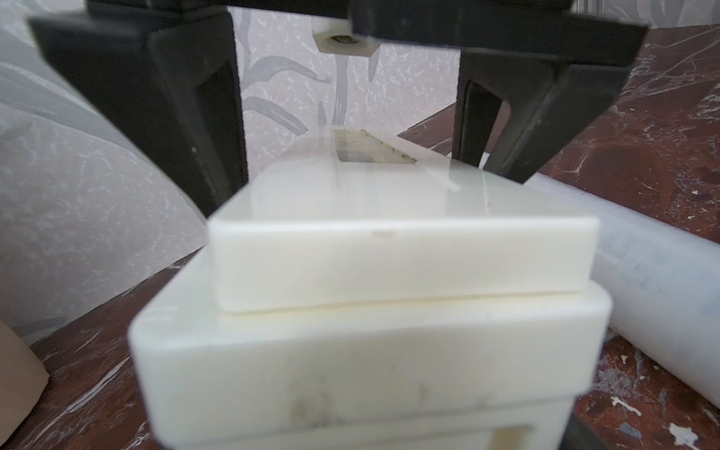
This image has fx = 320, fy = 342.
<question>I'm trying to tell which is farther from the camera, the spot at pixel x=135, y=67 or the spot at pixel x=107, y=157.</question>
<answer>spot at pixel x=107, y=157</answer>
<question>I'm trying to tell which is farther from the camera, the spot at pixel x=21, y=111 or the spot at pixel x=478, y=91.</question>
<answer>spot at pixel x=21, y=111</answer>
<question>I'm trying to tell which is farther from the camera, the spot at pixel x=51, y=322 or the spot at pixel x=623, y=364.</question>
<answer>spot at pixel x=51, y=322</answer>
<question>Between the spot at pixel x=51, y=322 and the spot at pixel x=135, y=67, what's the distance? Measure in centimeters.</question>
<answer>62.8</answer>
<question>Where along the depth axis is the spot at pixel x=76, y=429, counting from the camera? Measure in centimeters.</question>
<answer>30.8</answer>
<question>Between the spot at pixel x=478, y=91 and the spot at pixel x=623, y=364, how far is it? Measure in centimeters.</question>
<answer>16.0</answer>
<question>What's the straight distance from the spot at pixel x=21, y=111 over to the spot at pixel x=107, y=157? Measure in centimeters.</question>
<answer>8.9</answer>
